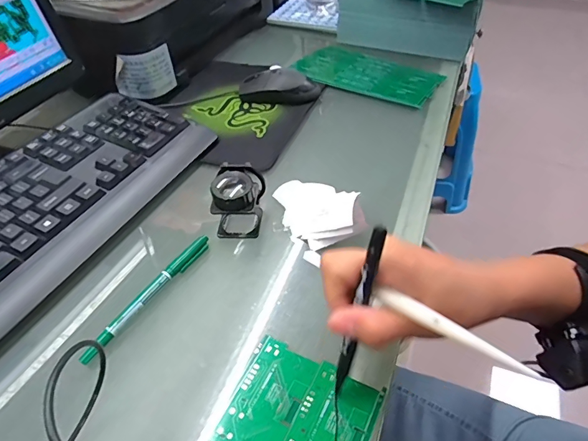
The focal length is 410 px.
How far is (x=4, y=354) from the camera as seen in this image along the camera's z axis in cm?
33.5

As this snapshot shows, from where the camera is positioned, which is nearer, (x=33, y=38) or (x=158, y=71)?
(x=33, y=38)

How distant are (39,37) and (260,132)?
265mm

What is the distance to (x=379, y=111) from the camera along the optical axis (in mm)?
586

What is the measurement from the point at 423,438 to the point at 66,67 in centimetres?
61.3

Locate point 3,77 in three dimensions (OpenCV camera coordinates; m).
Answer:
(-0.304, -0.150, 0.447)

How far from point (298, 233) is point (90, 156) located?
247 mm

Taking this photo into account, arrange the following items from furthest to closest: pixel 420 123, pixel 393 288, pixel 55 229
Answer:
pixel 420 123 → pixel 55 229 → pixel 393 288

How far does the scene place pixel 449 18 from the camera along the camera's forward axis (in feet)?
2.033

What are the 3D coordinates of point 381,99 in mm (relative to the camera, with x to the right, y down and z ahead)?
(126, -174, 579)

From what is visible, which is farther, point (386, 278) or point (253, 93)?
point (253, 93)

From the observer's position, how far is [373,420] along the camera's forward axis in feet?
0.896

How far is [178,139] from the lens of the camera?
0.488 m

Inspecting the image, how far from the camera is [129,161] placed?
453mm

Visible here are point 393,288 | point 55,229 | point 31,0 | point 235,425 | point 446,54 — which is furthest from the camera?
point 446,54

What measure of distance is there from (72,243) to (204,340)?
0.167m

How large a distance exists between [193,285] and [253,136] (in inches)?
9.22

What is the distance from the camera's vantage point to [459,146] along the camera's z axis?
1.306 metres

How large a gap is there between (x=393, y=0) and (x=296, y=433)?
63.1 centimetres

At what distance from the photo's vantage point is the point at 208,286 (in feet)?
1.204

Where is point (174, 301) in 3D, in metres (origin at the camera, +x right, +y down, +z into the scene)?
(-0.102, 0.069, 0.357)

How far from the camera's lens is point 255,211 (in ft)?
1.404

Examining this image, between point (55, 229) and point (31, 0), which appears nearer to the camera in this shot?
point (55, 229)
